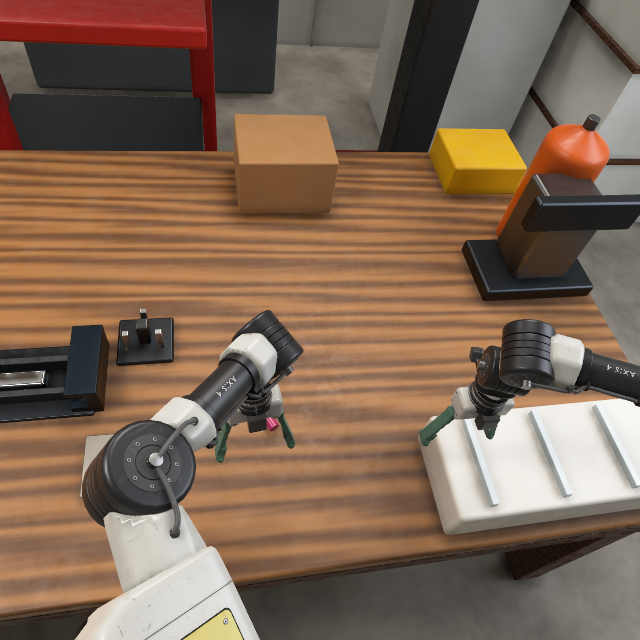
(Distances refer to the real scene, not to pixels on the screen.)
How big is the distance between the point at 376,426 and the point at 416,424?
4.08 inches

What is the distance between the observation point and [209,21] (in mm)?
2110

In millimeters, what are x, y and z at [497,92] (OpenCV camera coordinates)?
(1028, -1317, 3084)

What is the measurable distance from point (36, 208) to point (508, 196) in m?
1.578

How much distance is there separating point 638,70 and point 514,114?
0.885 meters

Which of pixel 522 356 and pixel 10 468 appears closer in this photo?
pixel 522 356

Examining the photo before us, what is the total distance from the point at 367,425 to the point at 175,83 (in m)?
2.992

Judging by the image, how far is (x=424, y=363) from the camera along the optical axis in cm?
145.2

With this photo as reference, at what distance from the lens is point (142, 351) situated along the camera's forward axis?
4.432 feet

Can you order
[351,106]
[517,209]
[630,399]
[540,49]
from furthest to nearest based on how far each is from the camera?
[351,106], [540,49], [517,209], [630,399]

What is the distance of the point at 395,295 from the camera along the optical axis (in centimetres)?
158.4

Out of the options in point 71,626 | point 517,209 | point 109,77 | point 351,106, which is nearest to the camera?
point 517,209

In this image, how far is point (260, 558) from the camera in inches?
43.72

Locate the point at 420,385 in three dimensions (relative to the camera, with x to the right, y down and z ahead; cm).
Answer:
(26.6, 17.3, 140.8)

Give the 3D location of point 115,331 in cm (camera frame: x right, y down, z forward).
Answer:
(-53.5, 3.0, 139.2)

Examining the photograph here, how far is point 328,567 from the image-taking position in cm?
111.8

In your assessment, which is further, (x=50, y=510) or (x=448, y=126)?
(x=448, y=126)

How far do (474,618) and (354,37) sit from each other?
394.0 cm

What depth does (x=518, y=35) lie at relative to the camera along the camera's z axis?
282.2cm

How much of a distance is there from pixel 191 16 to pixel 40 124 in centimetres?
84.8

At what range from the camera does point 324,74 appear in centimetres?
388.5

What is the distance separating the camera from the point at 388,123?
8.671 feet

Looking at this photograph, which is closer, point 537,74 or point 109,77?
point 537,74
